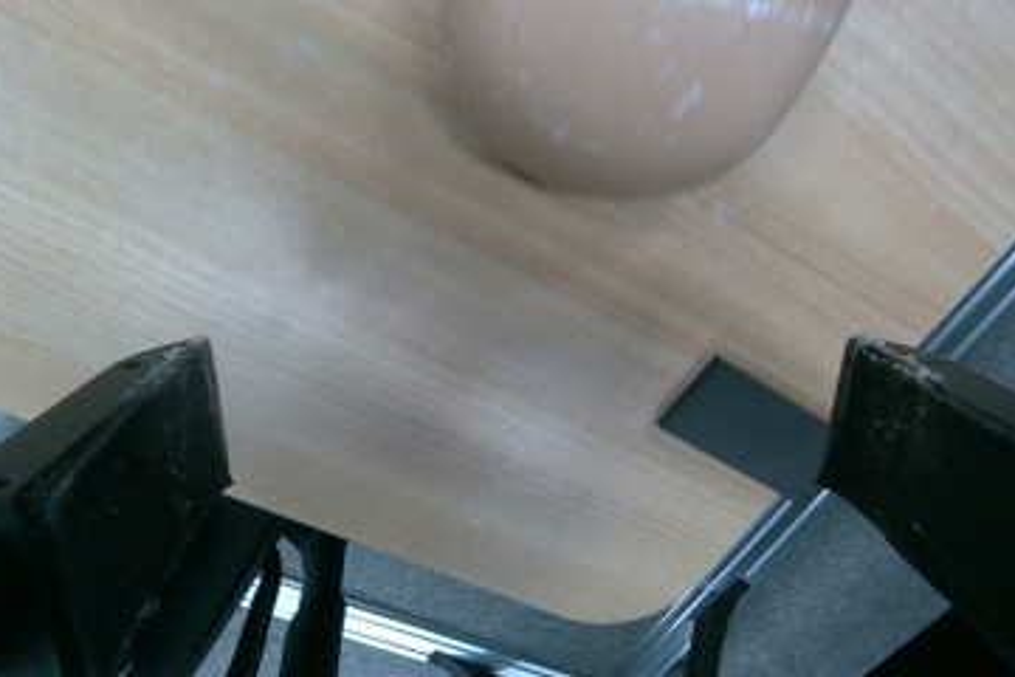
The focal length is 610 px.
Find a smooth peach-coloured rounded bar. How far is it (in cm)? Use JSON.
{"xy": [632, 86], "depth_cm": 8.1}
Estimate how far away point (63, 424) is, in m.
0.060
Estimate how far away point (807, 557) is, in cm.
105.9
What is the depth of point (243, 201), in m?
0.114
